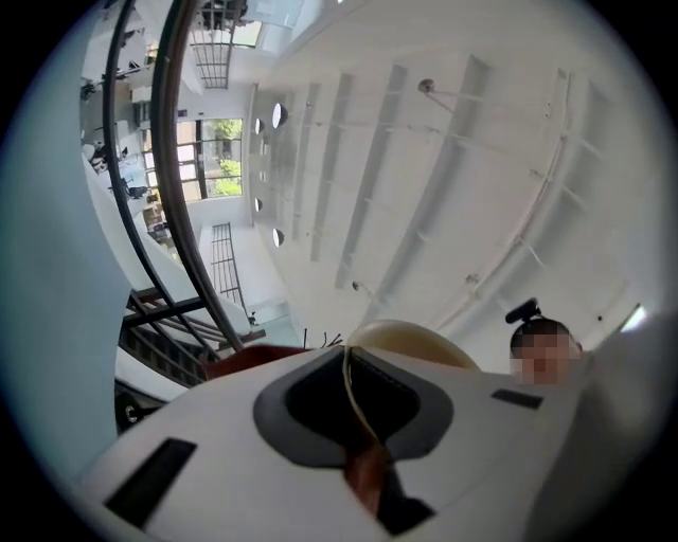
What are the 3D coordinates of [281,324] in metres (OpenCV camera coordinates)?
(-2.304, 2.063, 5.719)

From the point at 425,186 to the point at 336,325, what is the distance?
3896mm

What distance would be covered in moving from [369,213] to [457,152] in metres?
2.066

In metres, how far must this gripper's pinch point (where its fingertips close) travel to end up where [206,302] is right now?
0.878

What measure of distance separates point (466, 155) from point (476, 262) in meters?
1.470

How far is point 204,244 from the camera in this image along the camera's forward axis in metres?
5.036

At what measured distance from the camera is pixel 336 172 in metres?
3.852

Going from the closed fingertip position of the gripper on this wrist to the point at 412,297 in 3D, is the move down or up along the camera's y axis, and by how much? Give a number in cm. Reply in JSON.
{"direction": "down", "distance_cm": 46.6}

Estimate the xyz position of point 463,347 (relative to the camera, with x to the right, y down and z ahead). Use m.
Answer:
(1.924, 1.227, 2.031)

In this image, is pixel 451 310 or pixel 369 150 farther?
pixel 369 150

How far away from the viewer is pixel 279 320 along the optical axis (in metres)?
5.800

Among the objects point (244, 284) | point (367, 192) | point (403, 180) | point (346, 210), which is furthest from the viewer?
point (244, 284)

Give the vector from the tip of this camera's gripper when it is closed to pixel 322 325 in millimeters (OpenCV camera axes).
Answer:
(-540, 1478, 4178)

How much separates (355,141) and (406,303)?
146.42 inches

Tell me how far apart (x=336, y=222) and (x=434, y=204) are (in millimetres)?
2753

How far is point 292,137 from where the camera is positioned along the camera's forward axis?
4397mm

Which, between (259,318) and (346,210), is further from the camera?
(259,318)

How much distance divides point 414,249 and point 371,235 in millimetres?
1144

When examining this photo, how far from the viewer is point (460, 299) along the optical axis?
1912 millimetres

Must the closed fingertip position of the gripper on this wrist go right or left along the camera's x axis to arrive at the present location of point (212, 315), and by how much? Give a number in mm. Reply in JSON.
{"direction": "left", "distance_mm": 724}

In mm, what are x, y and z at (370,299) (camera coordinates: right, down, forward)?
(699, 704, 3860)

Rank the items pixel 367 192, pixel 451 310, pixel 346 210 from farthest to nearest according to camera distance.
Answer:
pixel 346 210, pixel 367 192, pixel 451 310

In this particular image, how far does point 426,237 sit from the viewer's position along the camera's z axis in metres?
2.385

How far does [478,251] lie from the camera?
171.2 cm

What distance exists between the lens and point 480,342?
180.2 cm

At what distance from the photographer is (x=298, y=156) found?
14.367 feet

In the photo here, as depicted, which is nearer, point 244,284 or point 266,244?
point 244,284
